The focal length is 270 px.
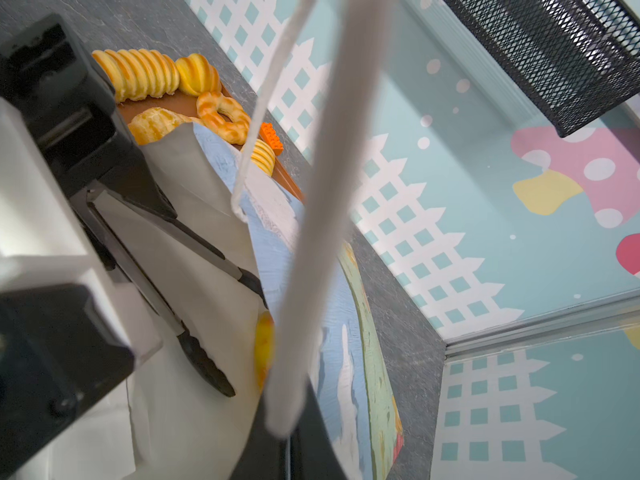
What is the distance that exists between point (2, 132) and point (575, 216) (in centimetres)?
66.4

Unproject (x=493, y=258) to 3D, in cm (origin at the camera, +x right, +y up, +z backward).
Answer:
(33.3, -3.2, -57.0)

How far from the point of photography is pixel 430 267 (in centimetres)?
63.2

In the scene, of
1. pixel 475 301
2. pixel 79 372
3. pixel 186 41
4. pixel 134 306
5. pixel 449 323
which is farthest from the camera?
pixel 449 323

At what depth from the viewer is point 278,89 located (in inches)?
24.25

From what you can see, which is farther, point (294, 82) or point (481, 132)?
point (294, 82)

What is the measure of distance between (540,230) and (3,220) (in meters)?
0.657

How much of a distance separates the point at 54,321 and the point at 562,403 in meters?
0.619

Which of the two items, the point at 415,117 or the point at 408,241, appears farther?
the point at 408,241

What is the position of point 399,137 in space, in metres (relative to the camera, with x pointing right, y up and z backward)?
(0.154, 0.193, -0.552)

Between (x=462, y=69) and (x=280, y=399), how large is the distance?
560 millimetres

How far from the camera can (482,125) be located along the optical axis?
0.492m

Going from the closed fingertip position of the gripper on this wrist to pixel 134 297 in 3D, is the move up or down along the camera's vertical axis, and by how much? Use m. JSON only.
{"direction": "up", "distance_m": 0.028}

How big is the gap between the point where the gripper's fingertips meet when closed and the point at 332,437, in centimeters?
2.9

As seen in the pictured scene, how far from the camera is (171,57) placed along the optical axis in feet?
1.514

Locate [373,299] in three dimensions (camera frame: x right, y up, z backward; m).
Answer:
(0.099, -0.107, -0.539)

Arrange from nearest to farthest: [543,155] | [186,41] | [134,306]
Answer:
[134,306] → [543,155] → [186,41]

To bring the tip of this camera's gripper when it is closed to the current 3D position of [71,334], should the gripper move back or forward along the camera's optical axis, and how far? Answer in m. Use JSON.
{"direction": "back", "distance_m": 0.034}

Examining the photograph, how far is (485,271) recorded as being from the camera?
1.922ft

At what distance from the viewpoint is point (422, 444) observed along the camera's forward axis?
1.487ft

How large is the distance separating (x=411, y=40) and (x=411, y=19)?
0.095 feet

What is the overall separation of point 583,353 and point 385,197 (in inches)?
15.87

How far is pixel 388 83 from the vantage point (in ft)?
1.711

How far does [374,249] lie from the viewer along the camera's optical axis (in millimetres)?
622

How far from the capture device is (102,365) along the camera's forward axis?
6.3 cm

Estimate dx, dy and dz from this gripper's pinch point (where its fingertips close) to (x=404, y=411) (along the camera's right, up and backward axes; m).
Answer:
(0.144, -0.209, -0.363)

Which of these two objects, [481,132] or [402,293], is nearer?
[481,132]
